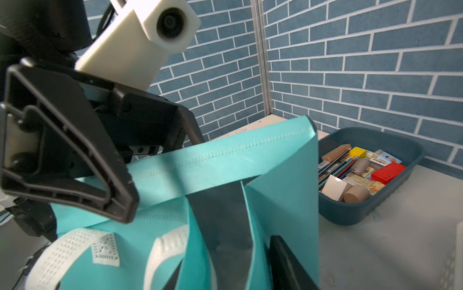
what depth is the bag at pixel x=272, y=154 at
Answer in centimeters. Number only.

9.1

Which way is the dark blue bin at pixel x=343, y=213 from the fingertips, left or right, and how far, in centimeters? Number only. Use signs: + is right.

+17.9

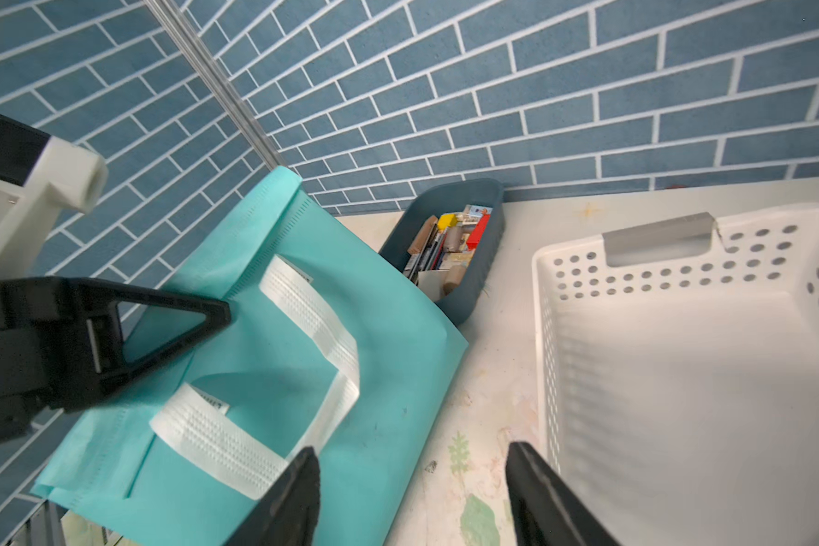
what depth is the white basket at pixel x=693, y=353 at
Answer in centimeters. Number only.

27.9

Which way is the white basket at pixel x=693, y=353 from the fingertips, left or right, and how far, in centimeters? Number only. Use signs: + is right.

+25.5

